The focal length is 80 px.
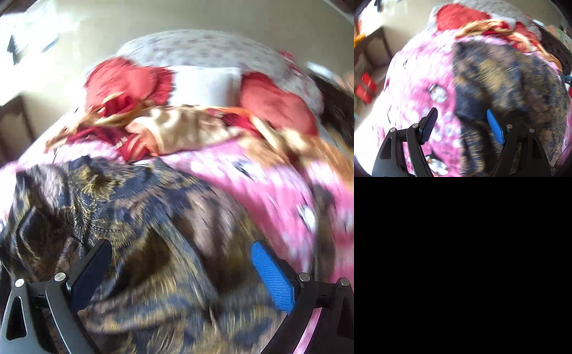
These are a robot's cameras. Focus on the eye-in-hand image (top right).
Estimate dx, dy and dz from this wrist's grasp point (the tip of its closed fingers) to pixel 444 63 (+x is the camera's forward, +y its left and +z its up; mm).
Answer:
(53, 41, 94)

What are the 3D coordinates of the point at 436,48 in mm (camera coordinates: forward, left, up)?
(207, 72, 114)

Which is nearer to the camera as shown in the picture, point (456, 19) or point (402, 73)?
point (402, 73)

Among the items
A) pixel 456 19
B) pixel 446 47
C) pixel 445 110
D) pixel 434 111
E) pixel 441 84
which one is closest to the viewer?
pixel 434 111

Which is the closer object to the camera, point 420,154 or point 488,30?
point 420,154

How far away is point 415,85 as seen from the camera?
0.518 feet

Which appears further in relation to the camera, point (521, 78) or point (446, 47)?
point (446, 47)

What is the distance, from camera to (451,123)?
0.435 ft

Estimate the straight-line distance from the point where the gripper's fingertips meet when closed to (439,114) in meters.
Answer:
0.040

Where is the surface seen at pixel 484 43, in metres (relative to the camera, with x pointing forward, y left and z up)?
(0.186, -0.057, 0.117)

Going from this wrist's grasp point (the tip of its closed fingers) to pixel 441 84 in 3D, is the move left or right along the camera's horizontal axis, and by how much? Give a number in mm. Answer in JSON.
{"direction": "left", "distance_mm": 41}

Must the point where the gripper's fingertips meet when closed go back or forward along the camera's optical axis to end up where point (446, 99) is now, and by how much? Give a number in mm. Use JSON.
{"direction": "forward", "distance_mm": 22}

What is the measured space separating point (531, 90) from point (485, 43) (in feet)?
0.529

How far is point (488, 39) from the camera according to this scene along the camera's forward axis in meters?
0.227

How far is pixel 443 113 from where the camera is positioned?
0.138 m

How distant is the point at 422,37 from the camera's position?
1.124 feet

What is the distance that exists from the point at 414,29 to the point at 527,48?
4.261ft

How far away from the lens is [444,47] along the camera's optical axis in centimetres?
20.7

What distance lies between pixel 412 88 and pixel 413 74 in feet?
0.153

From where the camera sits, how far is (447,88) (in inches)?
6.53

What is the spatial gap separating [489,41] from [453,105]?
0.221 m

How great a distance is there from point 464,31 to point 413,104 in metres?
0.251

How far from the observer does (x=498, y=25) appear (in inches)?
9.18

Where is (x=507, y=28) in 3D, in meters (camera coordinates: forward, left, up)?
(0.241, -0.189, 0.250)

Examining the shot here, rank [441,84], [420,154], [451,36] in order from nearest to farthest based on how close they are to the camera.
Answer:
1. [420,154]
2. [441,84]
3. [451,36]

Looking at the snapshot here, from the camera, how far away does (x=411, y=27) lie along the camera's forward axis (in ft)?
2.554
